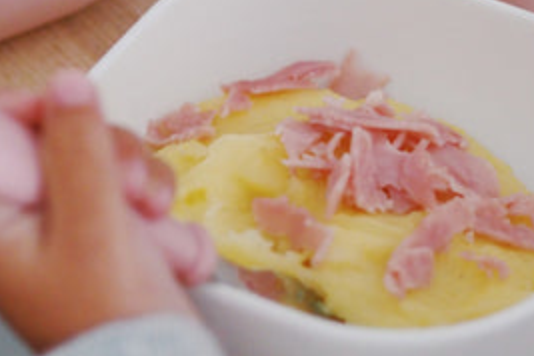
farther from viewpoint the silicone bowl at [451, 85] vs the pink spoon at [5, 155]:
silicone bowl
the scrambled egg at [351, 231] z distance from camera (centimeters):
52.0
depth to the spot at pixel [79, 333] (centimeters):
46.6
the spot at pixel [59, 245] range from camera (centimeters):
46.6
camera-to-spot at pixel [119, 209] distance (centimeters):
46.9
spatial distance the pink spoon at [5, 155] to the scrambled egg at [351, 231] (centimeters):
8.5
